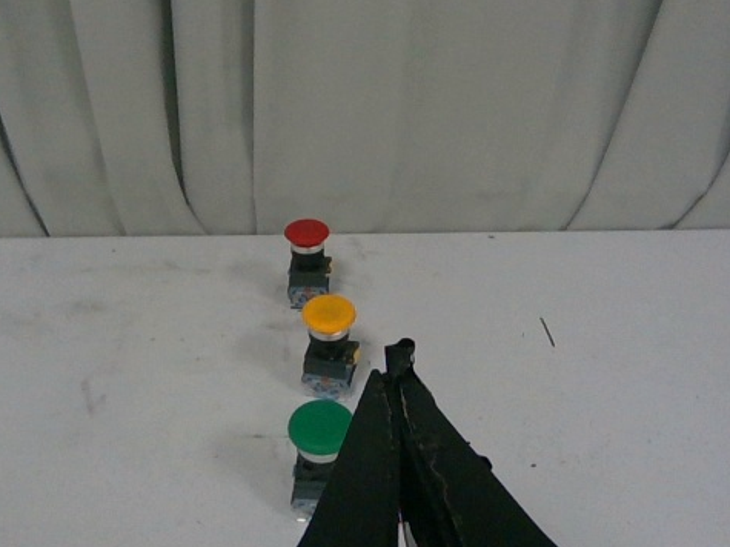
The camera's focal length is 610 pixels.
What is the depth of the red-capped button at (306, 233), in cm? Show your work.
Actual size ≈ 3.6 cm
Endpoints: (285, 233), (328, 233)
Size in the image = 328 − 285 = 43 px
Depth = focal length × actual size ÷ size in the image = 610 × 3.6 ÷ 43 = 51.1 cm
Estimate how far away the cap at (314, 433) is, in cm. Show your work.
Actual size ≈ 3.4 cm
Endpoints: (304, 455), (330, 402)
Size in the image = √((330 − 304)² + (455 − 402)²) = 59 px
Depth = focal length × actual size ÷ size in the image = 610 × 3.4 ÷ 59 = 35.2 cm
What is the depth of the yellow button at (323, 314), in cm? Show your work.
Actual size ≈ 3.7 cm
Endpoints: (301, 314), (355, 314)
Size in the image = 355 − 301 = 54 px
Depth = focal length × actual size ÷ size in the image = 610 × 3.7 ÷ 54 = 41.8 cm
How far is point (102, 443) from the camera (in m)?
0.427
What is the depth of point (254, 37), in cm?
50.4
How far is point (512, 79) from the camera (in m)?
0.536
